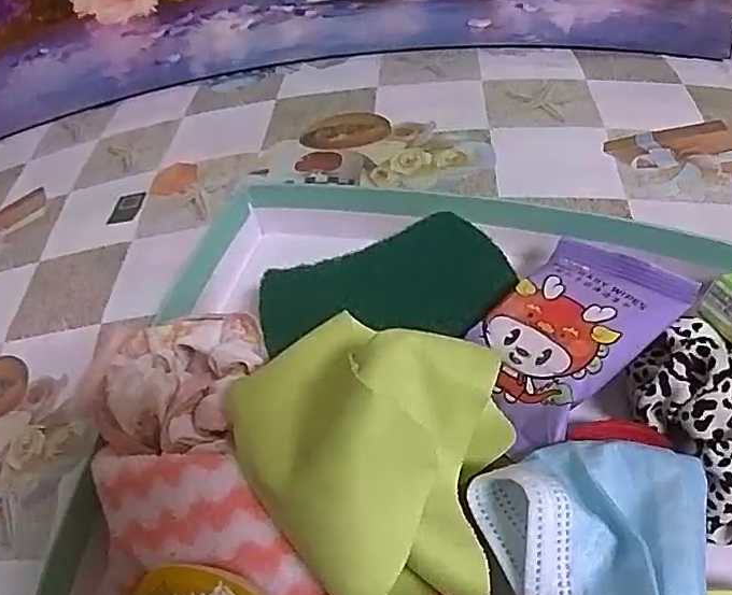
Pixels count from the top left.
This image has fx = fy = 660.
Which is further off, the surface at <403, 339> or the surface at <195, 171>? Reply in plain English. Comparing how far the surface at <403, 339> and the surface at <195, 171> are from the camera, the farther is the surface at <195, 171>.
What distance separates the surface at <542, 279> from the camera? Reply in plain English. The surface at <542, 279> has a depth from the camera of 23.7 cm.
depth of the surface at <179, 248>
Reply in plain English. From where the picture was taken, the surface at <179, 248> is about 34.5 cm away.
